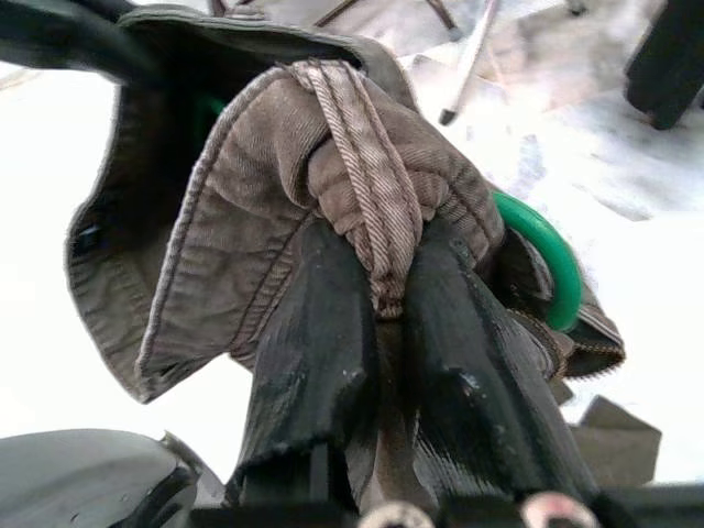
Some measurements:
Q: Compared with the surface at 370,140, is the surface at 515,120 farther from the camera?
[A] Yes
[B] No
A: A
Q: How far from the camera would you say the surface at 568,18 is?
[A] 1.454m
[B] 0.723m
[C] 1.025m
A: C
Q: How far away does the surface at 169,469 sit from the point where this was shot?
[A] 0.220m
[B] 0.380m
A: B
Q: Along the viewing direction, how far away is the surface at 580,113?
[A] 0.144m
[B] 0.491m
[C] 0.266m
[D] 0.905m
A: D
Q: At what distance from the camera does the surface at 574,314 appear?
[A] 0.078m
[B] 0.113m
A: B
